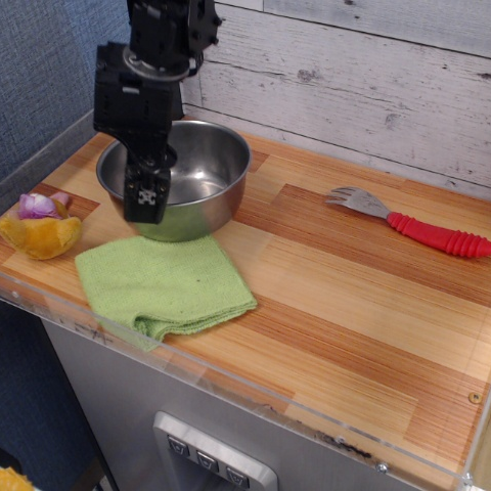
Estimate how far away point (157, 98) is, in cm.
38.0
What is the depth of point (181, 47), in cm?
36.5
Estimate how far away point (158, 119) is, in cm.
39.1
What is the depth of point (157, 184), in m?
0.394
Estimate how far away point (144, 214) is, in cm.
42.5
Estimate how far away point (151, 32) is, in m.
0.353
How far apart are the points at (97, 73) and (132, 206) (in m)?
0.092
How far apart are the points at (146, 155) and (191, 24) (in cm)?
8.4
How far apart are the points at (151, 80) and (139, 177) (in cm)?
6.1
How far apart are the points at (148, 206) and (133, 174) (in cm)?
3.6
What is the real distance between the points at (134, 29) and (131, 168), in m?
0.084
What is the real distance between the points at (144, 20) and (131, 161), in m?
0.136
